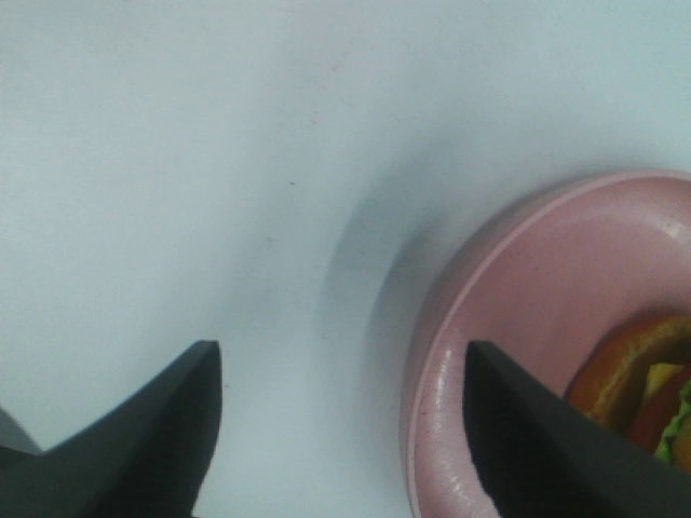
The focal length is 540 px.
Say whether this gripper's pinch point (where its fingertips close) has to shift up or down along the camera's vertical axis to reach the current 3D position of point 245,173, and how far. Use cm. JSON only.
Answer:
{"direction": "up", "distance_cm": 5.6}

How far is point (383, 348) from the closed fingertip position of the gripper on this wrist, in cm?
11.5

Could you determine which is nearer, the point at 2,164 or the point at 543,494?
the point at 543,494

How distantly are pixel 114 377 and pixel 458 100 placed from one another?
17.5cm

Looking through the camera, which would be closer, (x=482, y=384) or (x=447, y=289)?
(x=482, y=384)

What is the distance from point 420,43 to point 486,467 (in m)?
0.167

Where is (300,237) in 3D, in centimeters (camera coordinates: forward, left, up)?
(21.6, 1.8, 0.0)

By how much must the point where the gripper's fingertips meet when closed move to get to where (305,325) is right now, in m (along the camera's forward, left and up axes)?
(0.101, 0.017, -0.005)

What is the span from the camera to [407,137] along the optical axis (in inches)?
8.80

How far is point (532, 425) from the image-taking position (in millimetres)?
88

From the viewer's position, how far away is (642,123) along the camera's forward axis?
0.258 meters

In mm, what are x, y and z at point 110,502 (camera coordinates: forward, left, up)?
(63, 27, -31)

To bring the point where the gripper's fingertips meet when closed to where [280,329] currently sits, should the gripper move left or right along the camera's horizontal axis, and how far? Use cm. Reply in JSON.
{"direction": "left", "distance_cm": 2.7}

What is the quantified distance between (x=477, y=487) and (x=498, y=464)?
0.534 feet

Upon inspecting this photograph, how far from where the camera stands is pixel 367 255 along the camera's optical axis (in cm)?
22.5

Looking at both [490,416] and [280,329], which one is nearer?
[490,416]

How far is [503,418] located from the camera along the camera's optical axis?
0.327 ft

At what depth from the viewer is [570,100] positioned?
0.245 meters

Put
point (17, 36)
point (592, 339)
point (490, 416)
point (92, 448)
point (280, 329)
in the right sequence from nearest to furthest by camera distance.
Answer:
point (92, 448), point (490, 416), point (17, 36), point (280, 329), point (592, 339)

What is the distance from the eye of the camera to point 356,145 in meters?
0.218

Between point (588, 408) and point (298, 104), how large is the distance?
181 mm

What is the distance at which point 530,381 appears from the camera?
0.099 meters

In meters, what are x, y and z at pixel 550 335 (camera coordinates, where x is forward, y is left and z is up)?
(0.247, -0.093, -0.045)

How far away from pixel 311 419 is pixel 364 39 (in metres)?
0.157

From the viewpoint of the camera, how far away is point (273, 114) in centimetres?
20.6

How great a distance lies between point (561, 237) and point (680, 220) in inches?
2.45

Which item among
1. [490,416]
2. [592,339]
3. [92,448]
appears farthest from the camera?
[592,339]
